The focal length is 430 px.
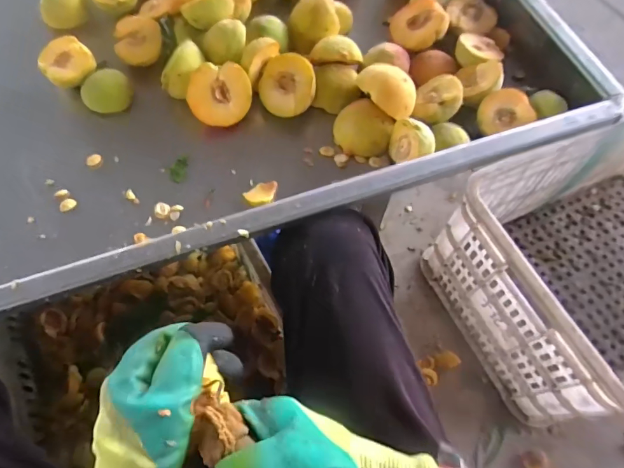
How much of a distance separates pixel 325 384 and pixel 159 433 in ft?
0.520

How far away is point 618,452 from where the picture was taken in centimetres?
73.6

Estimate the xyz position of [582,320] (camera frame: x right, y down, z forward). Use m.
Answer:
(0.483, 0.156, 0.811)

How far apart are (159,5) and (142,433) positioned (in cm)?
51.4

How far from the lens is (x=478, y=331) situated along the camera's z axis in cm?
77.8

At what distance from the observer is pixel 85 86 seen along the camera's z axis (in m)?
0.490

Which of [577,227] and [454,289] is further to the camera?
[577,227]

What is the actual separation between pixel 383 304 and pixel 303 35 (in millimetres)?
335

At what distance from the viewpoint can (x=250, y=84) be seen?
0.475 meters

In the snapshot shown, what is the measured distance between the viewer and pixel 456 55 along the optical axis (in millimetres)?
525

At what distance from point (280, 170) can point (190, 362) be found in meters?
0.246

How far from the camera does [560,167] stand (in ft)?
2.359

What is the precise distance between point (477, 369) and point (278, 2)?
26.72 inches

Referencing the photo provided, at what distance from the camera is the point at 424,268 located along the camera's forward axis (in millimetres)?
842

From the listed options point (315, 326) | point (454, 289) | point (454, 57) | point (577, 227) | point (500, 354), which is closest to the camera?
point (315, 326)

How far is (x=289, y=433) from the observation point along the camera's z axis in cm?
25.8

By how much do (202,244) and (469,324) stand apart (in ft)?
1.935

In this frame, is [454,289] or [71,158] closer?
[71,158]

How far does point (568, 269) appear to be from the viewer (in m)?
0.872

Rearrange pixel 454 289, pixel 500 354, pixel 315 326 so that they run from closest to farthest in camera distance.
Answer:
pixel 315 326 → pixel 500 354 → pixel 454 289

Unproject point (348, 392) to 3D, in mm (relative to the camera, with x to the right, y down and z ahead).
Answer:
(30, 135, 372)

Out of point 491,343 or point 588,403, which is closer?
point 588,403

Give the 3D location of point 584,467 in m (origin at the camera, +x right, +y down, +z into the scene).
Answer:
(0.437, 0.376, 0.728)
